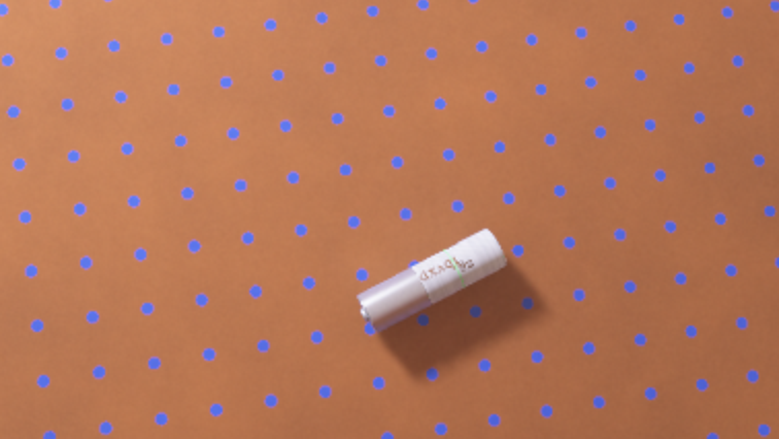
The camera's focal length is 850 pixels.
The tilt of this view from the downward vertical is 7 degrees.
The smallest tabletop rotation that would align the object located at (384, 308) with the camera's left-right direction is 27 degrees.
